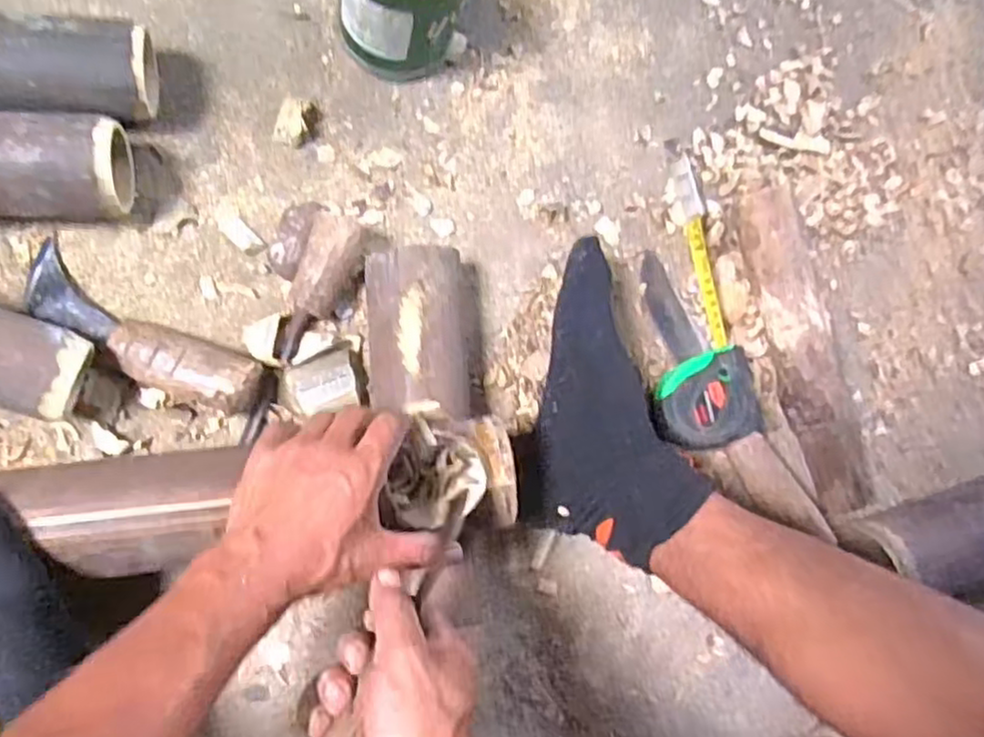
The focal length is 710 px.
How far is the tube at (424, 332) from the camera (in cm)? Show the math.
Edges: (405, 245), (410, 413)
Actual size ~ 13.5 cm
Size in pixels = sqrt((410 - 405)**2 + (413 - 245)**2) = 168 px
Distance from the camera = focal length * actual size / size in pixels = 710 * 13.5 / 168 = 57.1 cm
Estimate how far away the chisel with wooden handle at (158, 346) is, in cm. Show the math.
Edges: (29, 271), (253, 406)
Actual size ~ 19.9 cm
Size in pixels = sqrt((253 - 29)**2 + (406 - 271)**2) = 262 px
Distance from the camera = focal length * actual size / size in pixels = 710 * 19.9 / 262 = 53.9 cm
